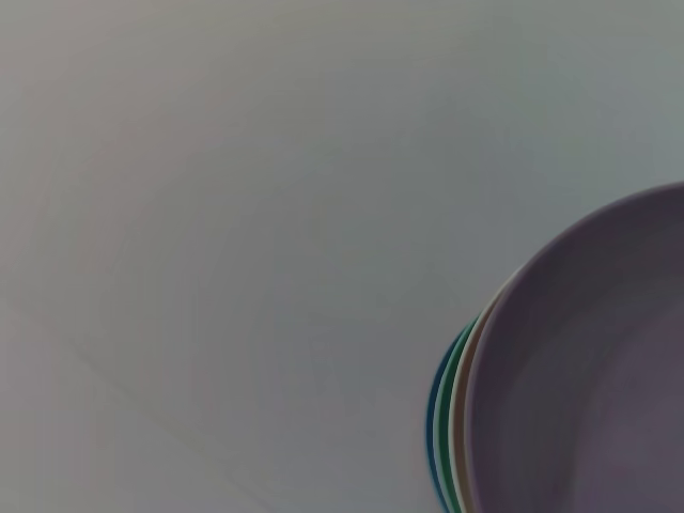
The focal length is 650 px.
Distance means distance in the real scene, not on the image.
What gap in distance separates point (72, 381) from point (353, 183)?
257 mm

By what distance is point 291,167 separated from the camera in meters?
0.51

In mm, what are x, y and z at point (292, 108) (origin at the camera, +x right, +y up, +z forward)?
(-34, 119, 514)

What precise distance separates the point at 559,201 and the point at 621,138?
0.232 feet

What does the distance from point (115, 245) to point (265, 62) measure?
0.19 m

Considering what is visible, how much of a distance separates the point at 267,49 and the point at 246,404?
10.97 inches

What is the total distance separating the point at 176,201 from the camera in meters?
0.51

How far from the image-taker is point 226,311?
0.49 meters

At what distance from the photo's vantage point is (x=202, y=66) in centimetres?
52.5

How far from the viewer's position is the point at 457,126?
0.51 m

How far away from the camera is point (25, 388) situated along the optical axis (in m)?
0.49

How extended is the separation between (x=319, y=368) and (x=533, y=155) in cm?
23.1

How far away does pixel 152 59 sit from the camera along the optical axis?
528 millimetres

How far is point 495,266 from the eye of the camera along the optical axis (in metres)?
0.48

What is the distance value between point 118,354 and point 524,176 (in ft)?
1.10

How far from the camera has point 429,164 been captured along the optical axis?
502mm

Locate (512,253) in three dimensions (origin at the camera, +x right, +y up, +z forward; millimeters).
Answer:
(132, 4, 485)

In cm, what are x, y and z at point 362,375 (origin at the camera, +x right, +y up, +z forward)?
(2.0, -8.5, 47.5)
